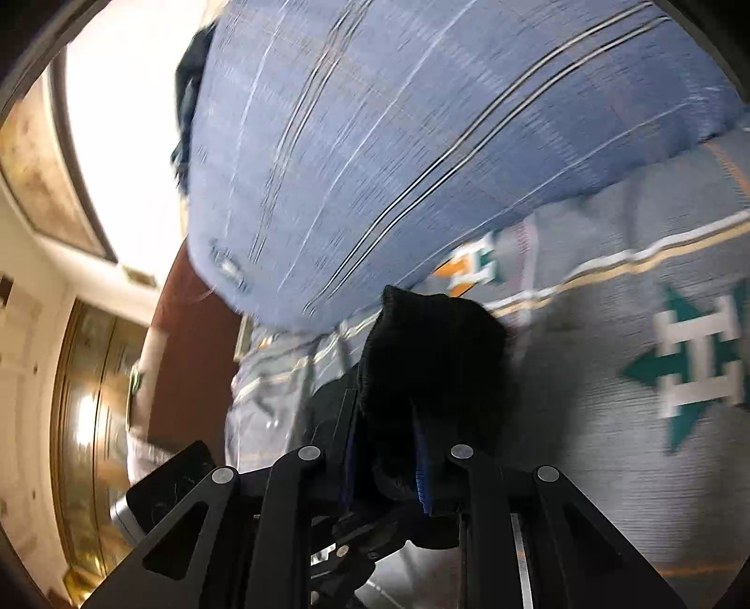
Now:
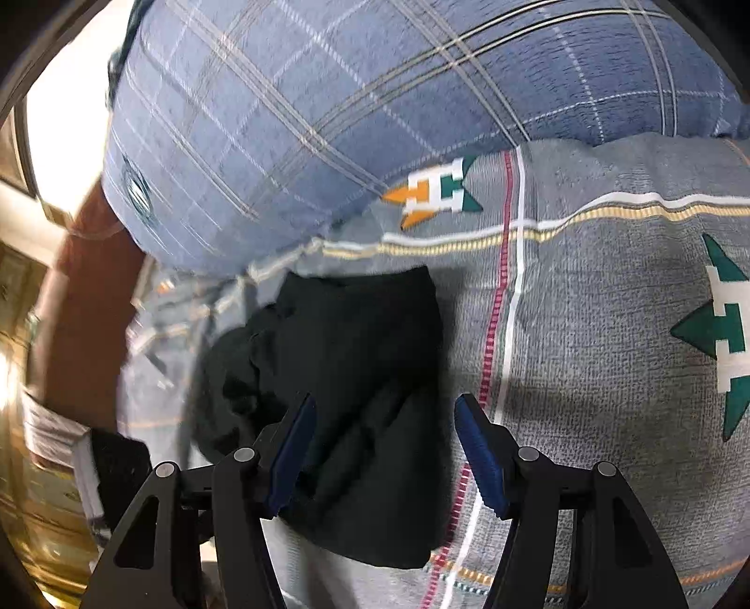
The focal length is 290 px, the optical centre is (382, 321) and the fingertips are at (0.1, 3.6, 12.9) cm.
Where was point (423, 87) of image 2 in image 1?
[443, 187]
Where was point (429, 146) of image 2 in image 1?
[461, 229]
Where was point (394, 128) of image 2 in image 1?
[430, 220]
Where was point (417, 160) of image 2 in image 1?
[455, 239]
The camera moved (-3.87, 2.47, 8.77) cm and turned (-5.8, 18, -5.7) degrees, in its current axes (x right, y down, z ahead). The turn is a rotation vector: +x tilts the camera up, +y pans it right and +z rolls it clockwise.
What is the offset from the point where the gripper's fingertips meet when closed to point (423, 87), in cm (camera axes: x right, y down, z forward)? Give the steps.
In image 1: (443, 187)
Lens distortion: too large to triangulate
Estimated depth ~ 17.4 cm
Right of the camera ~ 3.3 cm
Down from the camera ~ -18.7 cm
Offset = (right, down, depth) - fingertips = (3.3, -18.7, 17.4) - (0.1, 3.6, 12.9) = (3.2, -22.3, 4.5) cm
Between the fingers? no
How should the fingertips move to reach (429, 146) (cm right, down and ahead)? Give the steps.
In image 1: (461, 229)
Lens distortion: too large to triangulate
Estimated depth ~ 22.5 cm
Right of the camera ~ 4.2 cm
Down from the camera ~ -15.7 cm
Offset = (right, down, depth) - fingertips = (4.2, -15.7, 22.5) - (0.1, 3.6, 12.9) = (4.1, -19.3, 9.6) cm
Between the fingers? no
